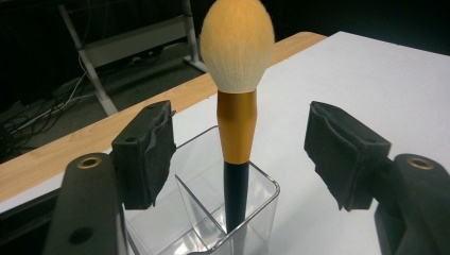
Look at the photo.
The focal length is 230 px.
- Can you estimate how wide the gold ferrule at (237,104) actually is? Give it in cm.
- 2.1 centimetres
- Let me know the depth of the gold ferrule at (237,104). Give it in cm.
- 12.7 centimetres
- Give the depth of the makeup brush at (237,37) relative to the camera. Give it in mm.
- 110 millimetres
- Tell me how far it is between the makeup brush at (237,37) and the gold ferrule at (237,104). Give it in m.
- 0.035 metres
